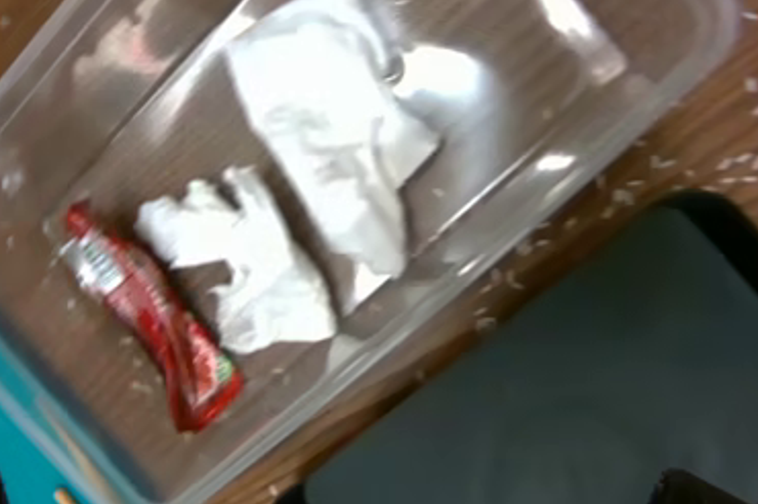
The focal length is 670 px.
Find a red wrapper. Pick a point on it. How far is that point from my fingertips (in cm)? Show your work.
Where the fingertips would meet: at (322, 503), depth ≈ 9.5 cm
Red wrapper: at (113, 265), depth ≈ 35.2 cm
Forward = object depth - fingertip depth = 35.2 - 9.5 = 25.7 cm
Right of the fingertips ≈ -11.1 cm
Down from the fingertips ≈ -3.2 cm
Straight-line distance = √(forward² + right² + down²) = √(25.7² + (-11.1)² + (-3.2)²) = 28.2 cm
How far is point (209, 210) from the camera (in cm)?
34.6
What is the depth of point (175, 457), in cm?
39.1
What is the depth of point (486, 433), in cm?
34.5
